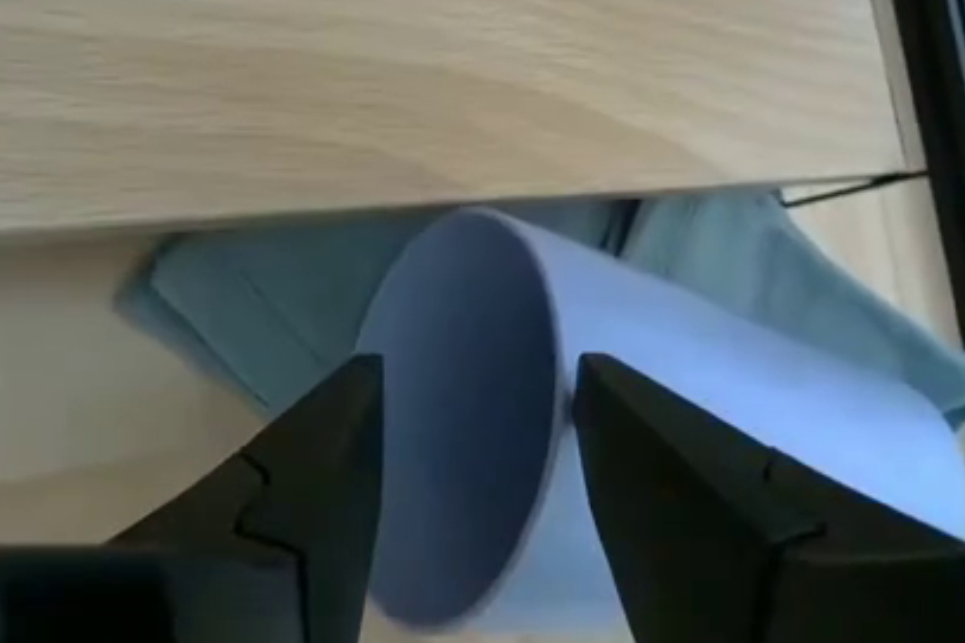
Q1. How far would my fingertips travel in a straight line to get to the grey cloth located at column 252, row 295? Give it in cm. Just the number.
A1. 7.7

